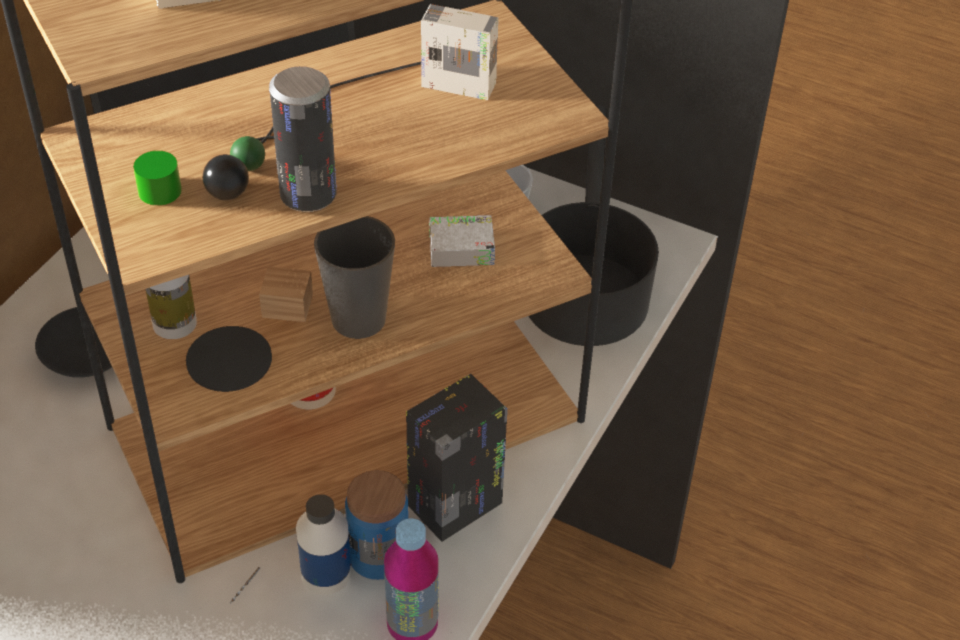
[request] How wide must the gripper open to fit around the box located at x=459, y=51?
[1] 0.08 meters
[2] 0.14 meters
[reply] 1
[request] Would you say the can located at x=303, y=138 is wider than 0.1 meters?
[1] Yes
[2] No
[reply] 2
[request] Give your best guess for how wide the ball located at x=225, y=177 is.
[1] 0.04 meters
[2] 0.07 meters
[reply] 1
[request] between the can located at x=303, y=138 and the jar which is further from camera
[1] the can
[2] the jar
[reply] 2
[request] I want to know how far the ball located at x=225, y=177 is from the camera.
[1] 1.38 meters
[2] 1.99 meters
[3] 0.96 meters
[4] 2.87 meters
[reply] 1
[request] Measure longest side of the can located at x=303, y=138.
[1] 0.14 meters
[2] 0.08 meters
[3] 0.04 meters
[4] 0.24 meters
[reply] 1
